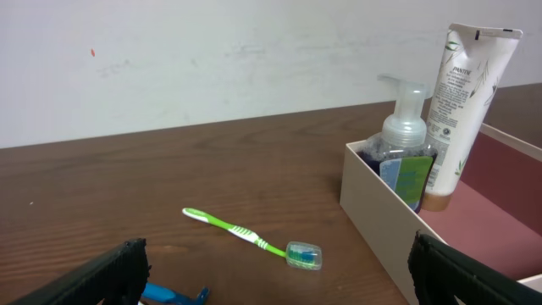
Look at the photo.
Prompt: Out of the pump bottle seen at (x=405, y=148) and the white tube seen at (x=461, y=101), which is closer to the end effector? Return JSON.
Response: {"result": "pump bottle"}

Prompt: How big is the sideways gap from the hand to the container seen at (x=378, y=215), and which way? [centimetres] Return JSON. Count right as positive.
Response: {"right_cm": 10.3}

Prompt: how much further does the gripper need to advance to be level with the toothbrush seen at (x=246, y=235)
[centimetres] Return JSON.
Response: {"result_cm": 16.9}

